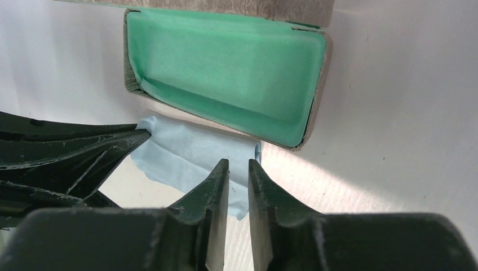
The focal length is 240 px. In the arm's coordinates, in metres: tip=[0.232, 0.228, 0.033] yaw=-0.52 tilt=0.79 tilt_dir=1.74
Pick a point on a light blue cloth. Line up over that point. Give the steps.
Light blue cloth: pixel (178, 156)
Going straight down, the gripper lands at: (260, 149)
Gap right in the picture: about -0.082 m
Gap up in the picture: about -0.024 m
Picture right, in the arm's axes = (cos(yaw), sin(yaw)) = (cos(-0.52), sin(-0.52)) = (0.868, -0.497)
Picture up, in the arm's axes = (-sin(yaw), cos(yaw)) = (0.497, 0.868)
Move = gap right * picture right + gap up * picture up = -0.082 * (0.868, -0.497) + (-0.024) * (0.497, 0.868) = (-0.083, 0.020) m
New position = tip + move = (0.232, 0.228) + (-0.083, 0.020) = (0.149, 0.248) m
Length of the move = sqrt((-0.083)^2 + 0.020^2) = 0.085 m
Lined up before the move (within 0.02 m)? 0.085 >= 0.02, so no
